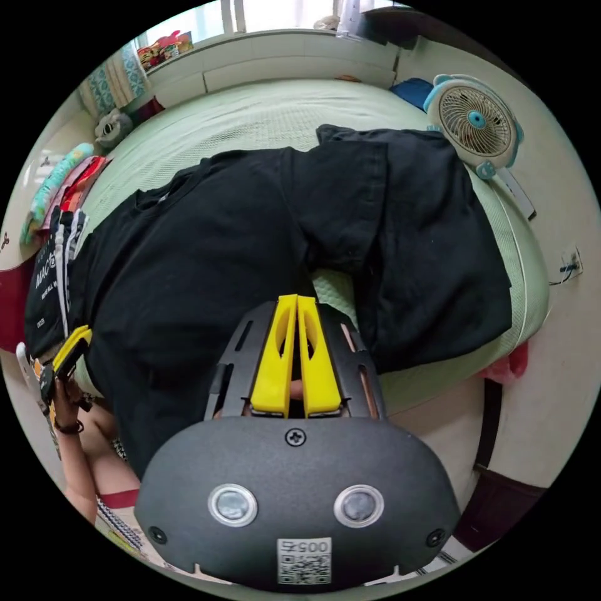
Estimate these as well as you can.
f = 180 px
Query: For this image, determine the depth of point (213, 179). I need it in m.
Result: Depth: 0.255 meters.
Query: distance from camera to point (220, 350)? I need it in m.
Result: Maybe 0.185 meters.
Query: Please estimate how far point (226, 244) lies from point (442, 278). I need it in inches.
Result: About 10.7 inches, straight-line.
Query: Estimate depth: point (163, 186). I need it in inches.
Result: Approximately 10.4 inches.
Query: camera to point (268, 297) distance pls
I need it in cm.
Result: Roughly 19.4 centimeters from the viewpoint.
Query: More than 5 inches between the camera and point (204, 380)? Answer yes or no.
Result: Yes
